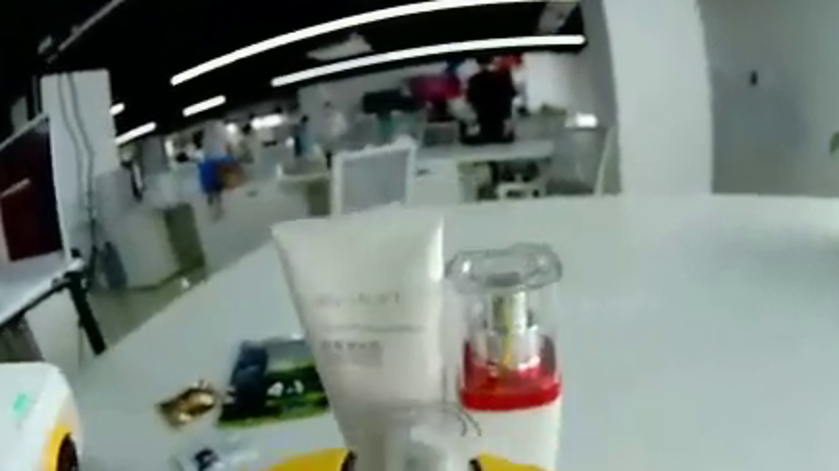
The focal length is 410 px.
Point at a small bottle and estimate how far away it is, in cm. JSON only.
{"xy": [507, 285], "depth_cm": 12.9}
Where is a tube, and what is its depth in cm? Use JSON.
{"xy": [364, 272], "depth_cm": 13.6}
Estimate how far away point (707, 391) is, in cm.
26.1
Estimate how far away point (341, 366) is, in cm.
14.6
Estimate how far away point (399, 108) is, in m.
3.63
